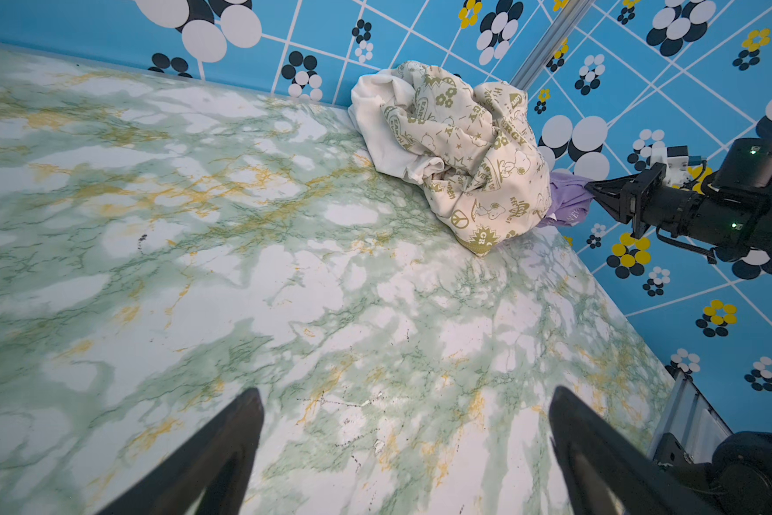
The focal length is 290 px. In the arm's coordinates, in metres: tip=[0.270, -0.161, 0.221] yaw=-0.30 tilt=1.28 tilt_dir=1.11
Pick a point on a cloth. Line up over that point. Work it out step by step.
Cloth: at (449, 136)
Spot straight below the gripper: (277, 485)
Gap right in the image ≈ 0.110 m
Gap up in the image ≈ 0.353 m
Image right, in the arm's axes = (cos(yaw), sin(yaw)) = (cos(-0.30), sin(-0.30)) = (0.955, -0.296)
Image up, in the arm's axes = (-sin(yaw), cos(yaw)) = (0.296, 0.955)
Move = gap right · image right + gap up · image up = 0.110 · (0.955, -0.296) + 0.353 · (0.296, 0.955) = (0.210, 0.305) m
Target = tip + move = (0.270, -0.161) + (0.210, 0.305) = (0.480, 0.144) m
Length of the move = √(0.210² + 0.305²) = 0.370 m
Lined up before the move (within 0.02 m)? 0.370 ≥ 0.02, so no
